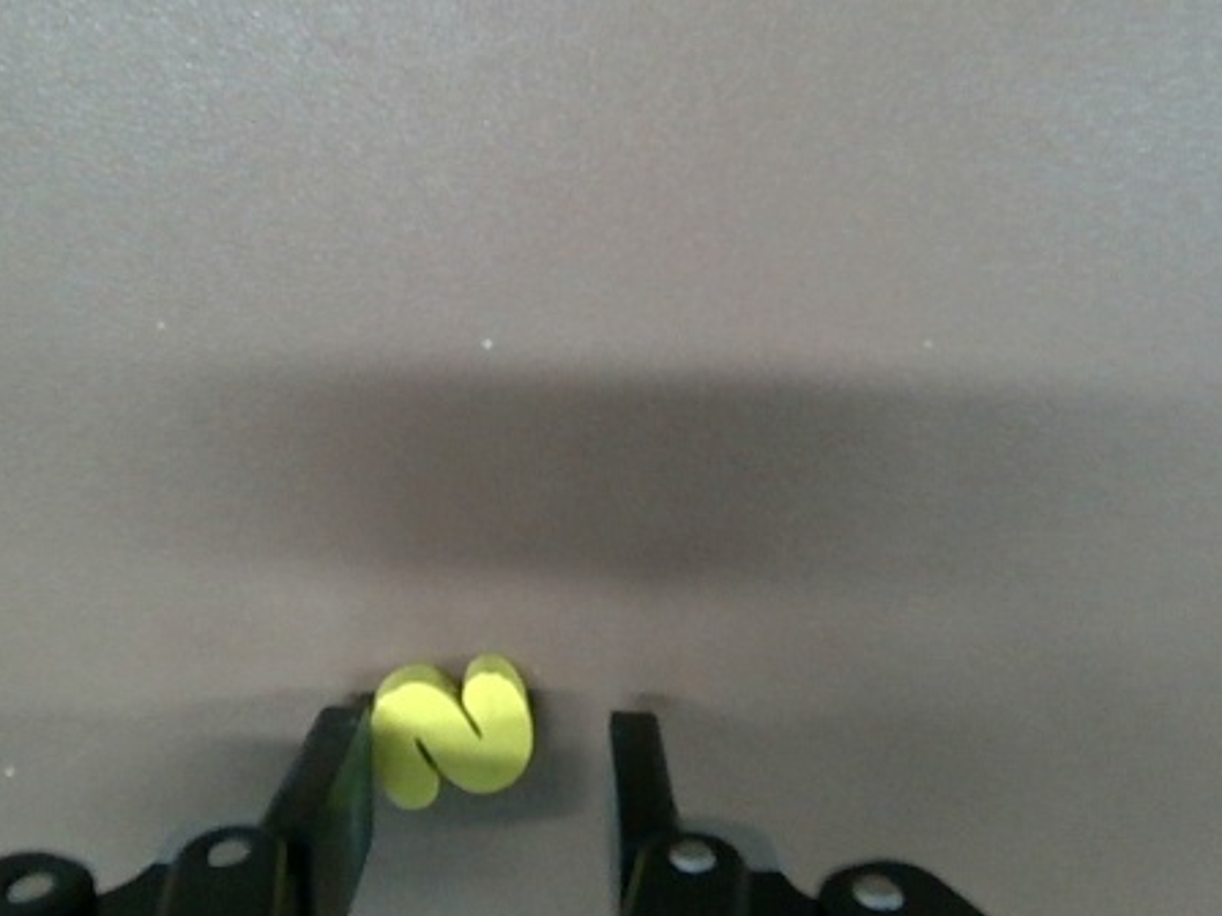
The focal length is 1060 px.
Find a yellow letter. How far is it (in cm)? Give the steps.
Position in the image: (477, 736)
Edges: (374, 742), (531, 720)
Apparent size = sqrt((531 - 374)^2 + (742 - 720)^2) = 159 px
Actual size: about 2.4 cm
Distance from the camera = focal length * actual size / apparent size = 1060 * 2.4 / 159 = 16.0 cm
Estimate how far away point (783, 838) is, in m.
0.174
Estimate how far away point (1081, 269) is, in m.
0.163
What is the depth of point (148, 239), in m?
0.152
